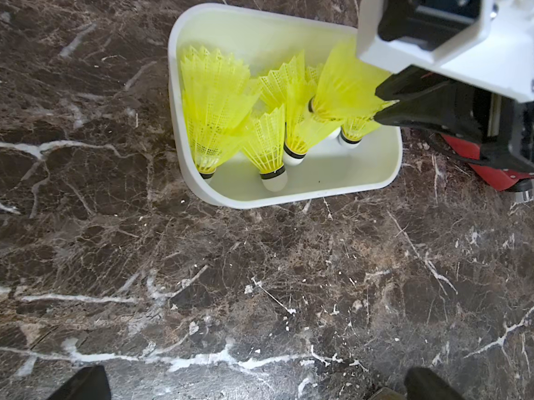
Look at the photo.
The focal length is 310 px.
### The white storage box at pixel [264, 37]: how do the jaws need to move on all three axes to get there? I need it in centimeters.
Right: 0.9 cm, up: 9.0 cm and forward: 27.3 cm

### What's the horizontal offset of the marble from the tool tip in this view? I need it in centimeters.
Left: 17.4 cm

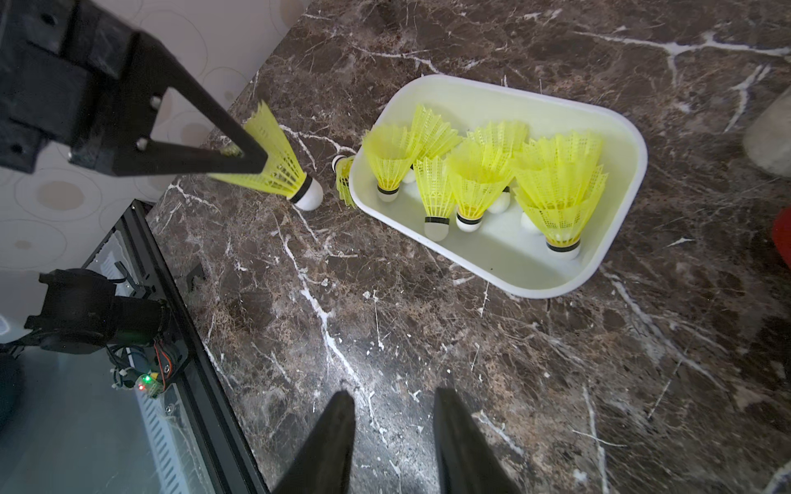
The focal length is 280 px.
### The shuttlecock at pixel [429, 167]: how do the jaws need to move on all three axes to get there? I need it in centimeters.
Right: 3.4 cm, up: 2.8 cm and forward: 22.3 cm

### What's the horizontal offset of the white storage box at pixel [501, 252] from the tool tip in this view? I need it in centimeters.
Right: 10.8 cm

